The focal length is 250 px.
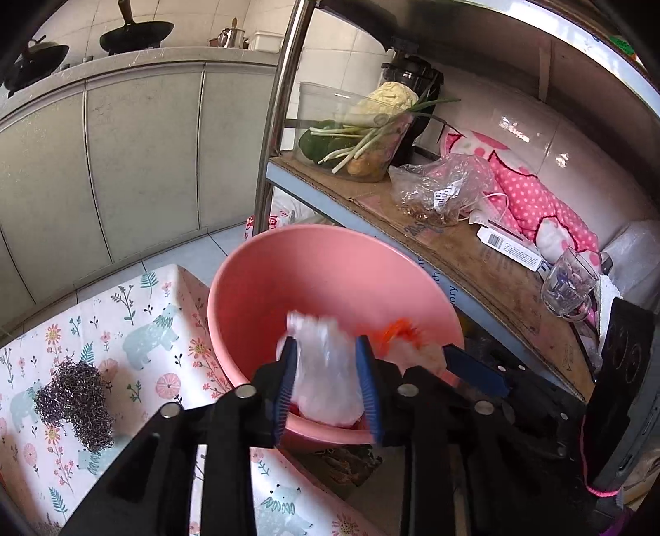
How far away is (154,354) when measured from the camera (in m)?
0.165

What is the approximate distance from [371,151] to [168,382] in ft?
1.381

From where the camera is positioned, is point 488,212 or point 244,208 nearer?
point 488,212

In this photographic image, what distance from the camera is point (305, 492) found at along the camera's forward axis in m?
0.119

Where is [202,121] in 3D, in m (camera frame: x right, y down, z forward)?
(-0.425, -0.538, 0.659)

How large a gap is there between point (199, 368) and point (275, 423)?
126mm

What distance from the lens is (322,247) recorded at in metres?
0.290

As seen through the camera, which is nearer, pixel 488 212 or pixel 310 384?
pixel 310 384

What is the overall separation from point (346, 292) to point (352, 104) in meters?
0.293

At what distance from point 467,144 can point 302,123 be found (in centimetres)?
37.7

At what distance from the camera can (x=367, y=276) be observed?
1.018ft

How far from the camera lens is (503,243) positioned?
35.0 cm

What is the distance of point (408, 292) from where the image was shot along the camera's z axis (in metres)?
0.283

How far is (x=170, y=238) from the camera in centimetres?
86.1

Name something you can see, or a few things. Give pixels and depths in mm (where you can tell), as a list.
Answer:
- pink dotted cloth (532, 198): 377 mm
- glass mug (569, 288)
- clear bag (325, 371)
- pink basin (330, 268): 310 mm
- floral tablecloth (136, 325): 174 mm
- shelf (474, 264): 306 mm

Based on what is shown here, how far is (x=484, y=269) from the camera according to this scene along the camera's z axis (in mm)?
305

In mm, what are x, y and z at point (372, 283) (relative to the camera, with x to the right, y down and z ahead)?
(54, 3, 312)

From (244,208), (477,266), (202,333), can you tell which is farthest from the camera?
(244,208)
